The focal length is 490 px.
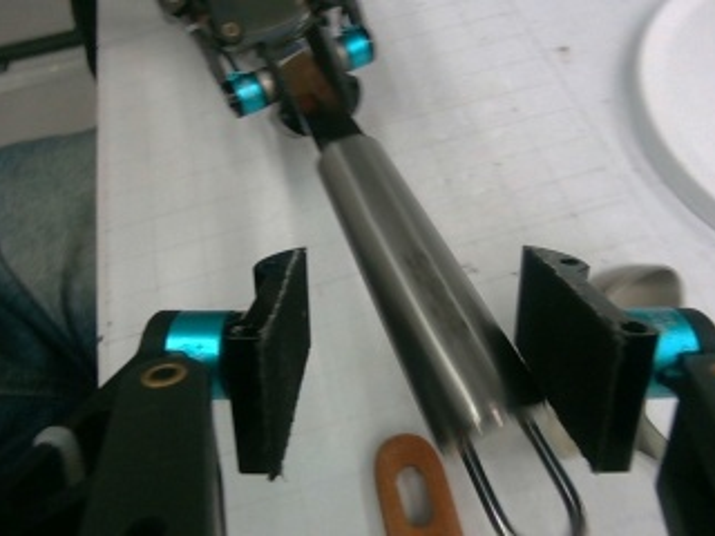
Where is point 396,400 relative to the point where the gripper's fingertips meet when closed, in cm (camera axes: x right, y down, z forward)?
(0.5, 4.5, 7.6)

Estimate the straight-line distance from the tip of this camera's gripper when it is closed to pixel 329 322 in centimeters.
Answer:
9.7

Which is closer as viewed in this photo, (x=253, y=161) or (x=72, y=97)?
(x=253, y=161)

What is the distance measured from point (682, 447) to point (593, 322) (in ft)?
0.07

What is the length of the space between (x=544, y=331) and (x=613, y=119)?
0.19 meters

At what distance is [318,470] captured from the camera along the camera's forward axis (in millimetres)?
180

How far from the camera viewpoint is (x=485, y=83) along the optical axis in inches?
10.10

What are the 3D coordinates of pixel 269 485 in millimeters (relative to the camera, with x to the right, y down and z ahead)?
(-33, 81, 180)

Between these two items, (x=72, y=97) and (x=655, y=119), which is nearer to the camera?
(x=655, y=119)

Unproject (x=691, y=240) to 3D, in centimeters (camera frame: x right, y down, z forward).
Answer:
(14.4, -1.2, 20.5)

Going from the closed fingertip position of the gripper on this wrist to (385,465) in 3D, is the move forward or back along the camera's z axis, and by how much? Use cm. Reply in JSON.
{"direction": "forward", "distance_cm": 5.9}

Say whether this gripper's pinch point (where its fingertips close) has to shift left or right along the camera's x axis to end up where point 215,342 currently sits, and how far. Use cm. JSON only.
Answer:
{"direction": "left", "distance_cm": 3.3}

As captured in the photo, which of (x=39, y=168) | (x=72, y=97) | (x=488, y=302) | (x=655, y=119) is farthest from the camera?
(x=72, y=97)

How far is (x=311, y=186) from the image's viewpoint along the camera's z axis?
23.8 cm

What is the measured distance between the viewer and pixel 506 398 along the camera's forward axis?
8.9cm

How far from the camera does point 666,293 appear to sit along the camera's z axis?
142 millimetres

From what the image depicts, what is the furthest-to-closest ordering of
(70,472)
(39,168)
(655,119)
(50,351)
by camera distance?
(39,168) → (50,351) → (655,119) → (70,472)

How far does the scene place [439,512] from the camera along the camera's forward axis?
163 mm

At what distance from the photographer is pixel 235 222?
23.3 centimetres

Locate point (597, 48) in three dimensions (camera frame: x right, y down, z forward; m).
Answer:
(0.131, -0.120, 0.260)

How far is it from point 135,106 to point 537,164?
0.22 meters

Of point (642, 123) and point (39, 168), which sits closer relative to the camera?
point (642, 123)

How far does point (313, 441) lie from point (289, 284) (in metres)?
0.11

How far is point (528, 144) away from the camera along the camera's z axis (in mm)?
236

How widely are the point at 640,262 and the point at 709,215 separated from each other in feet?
0.12

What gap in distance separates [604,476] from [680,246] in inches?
4.08

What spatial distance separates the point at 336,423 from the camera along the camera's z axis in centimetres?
18.7
